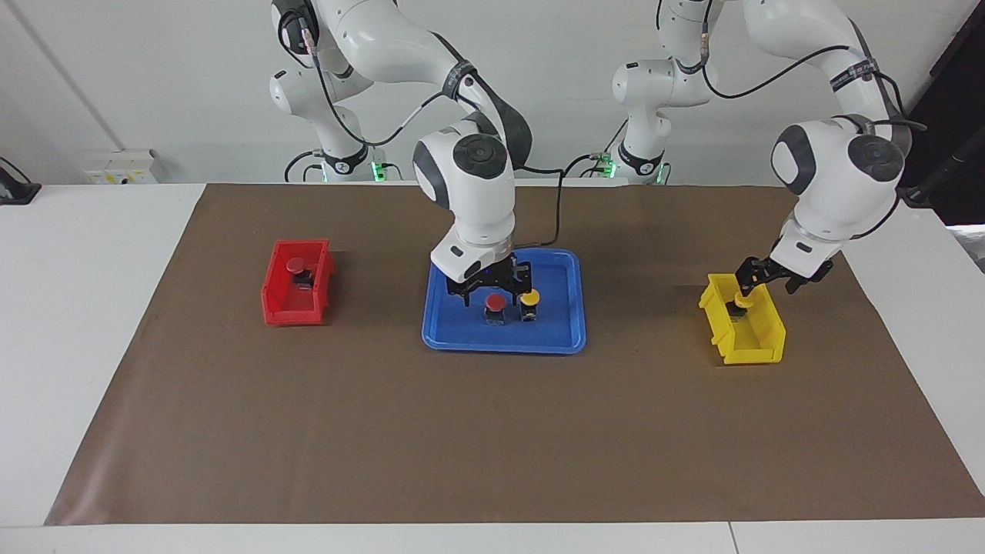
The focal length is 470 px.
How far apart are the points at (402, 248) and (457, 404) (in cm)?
40.6
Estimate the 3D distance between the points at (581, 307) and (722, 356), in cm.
29.4
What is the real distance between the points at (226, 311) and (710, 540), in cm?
101.9
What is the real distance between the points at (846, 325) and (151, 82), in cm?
218.1
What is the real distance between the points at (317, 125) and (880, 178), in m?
1.111
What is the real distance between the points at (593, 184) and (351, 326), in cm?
71.9
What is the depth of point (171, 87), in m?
1.649
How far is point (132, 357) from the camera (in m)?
0.942
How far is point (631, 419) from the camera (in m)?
0.890
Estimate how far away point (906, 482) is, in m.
0.837
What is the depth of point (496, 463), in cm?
83.9
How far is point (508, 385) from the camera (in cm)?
92.4
